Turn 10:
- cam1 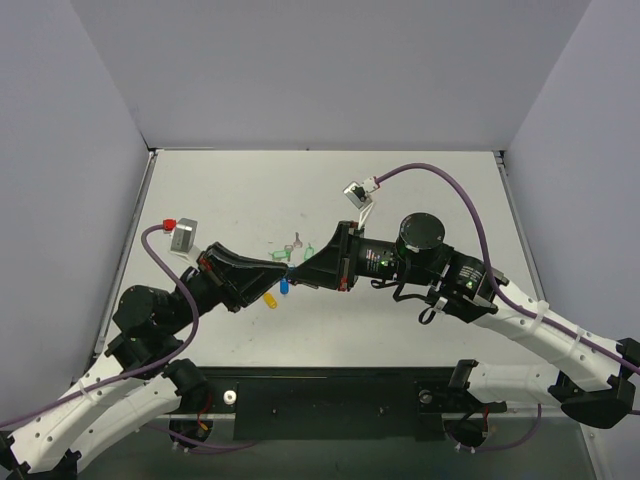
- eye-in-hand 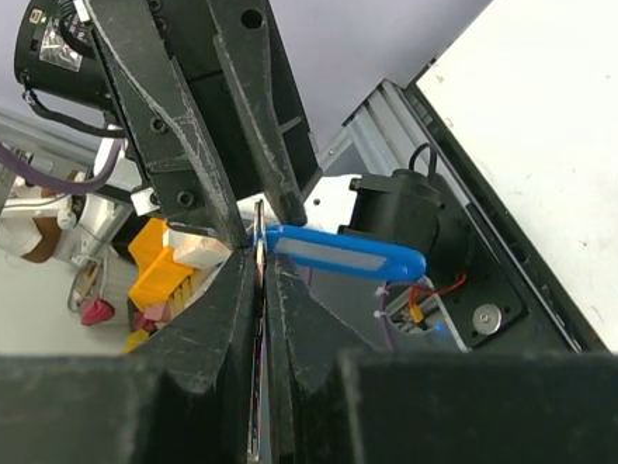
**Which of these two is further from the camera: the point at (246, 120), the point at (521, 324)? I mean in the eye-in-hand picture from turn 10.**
point at (521, 324)

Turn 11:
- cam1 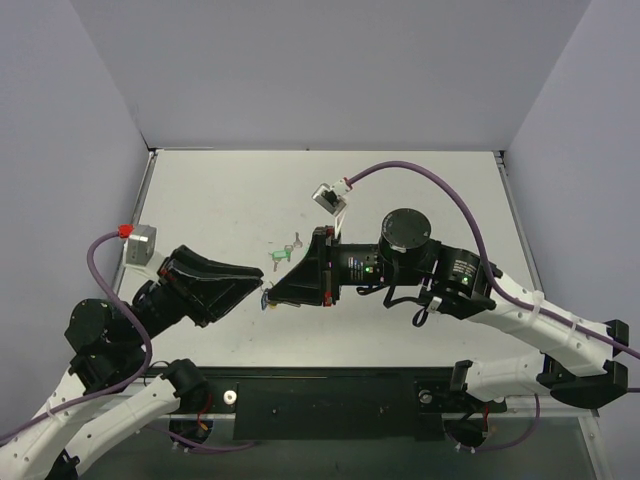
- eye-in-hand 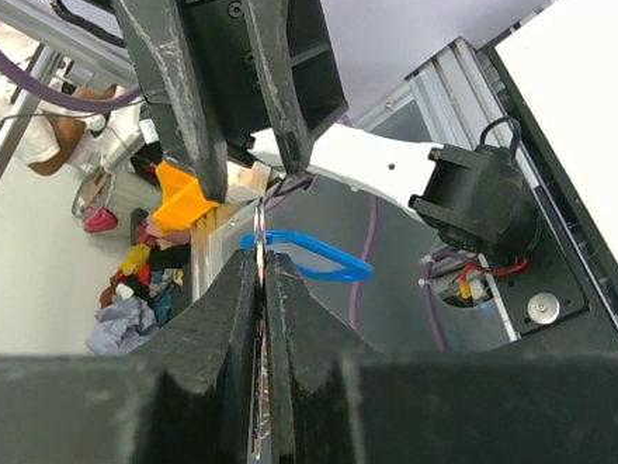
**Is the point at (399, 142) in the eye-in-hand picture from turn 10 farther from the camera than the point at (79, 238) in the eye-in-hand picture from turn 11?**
no

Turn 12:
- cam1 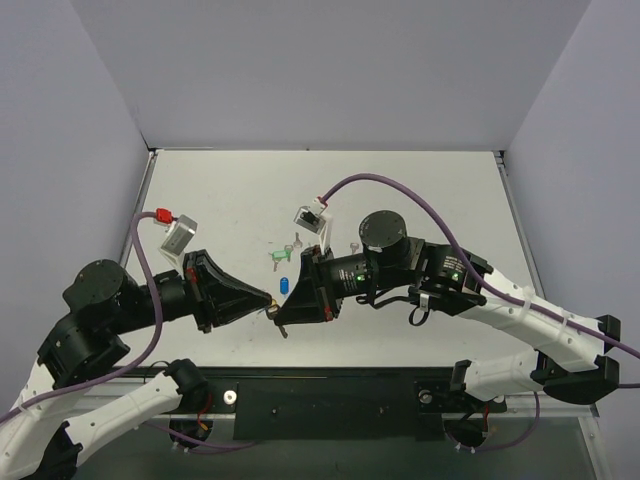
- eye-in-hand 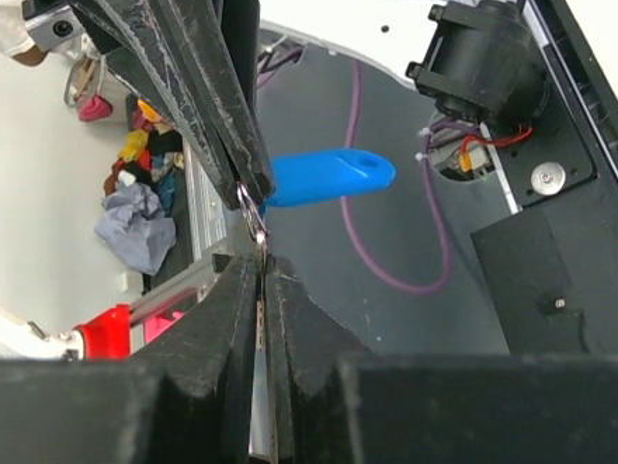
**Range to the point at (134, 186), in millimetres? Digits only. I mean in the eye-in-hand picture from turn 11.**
2580

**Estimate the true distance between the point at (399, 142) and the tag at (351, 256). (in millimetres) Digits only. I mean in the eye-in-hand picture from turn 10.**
578

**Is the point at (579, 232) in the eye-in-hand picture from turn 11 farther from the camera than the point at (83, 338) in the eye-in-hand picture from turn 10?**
no

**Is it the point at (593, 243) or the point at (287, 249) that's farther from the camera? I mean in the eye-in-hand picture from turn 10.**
point at (593, 243)

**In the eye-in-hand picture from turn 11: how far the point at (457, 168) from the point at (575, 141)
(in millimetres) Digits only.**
172

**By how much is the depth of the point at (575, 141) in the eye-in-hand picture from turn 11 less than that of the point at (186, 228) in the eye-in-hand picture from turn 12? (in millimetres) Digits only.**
1872

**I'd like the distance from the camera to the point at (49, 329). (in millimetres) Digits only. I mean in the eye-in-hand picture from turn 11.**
2293

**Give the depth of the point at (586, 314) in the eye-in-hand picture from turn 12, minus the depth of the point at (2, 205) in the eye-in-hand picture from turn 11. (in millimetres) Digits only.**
-1978

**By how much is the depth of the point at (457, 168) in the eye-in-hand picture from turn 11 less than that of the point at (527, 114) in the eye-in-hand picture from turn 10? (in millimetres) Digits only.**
98

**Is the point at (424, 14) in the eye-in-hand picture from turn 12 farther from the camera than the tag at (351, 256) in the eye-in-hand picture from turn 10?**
yes

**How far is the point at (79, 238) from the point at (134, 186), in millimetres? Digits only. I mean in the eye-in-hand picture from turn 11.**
383

